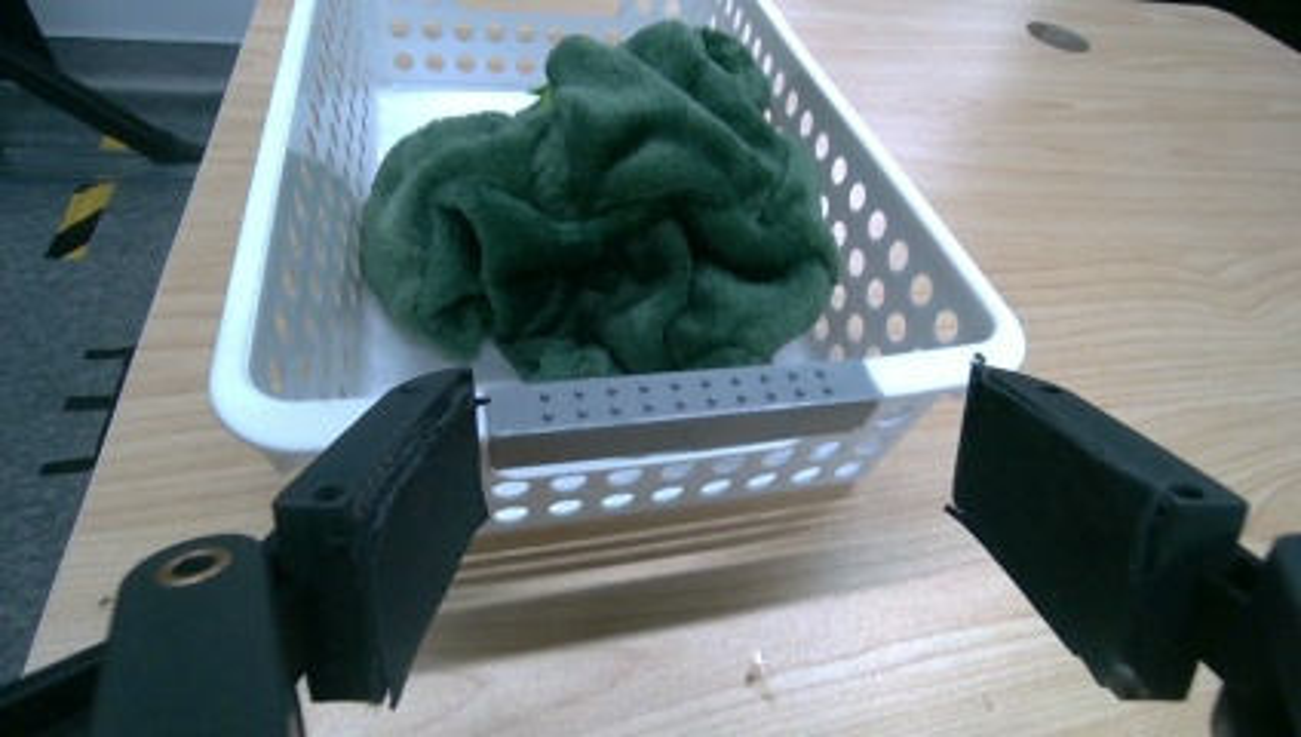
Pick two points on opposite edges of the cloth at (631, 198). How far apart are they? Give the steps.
True size: about 14.8 cm
Endpoints: (363, 219), (816, 185)
Size in the image = sqrt((816 - 363)^2 + (219 - 185)^2) = 454 px
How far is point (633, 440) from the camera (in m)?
0.130
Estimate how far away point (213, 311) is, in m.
0.220
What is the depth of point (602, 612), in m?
0.177
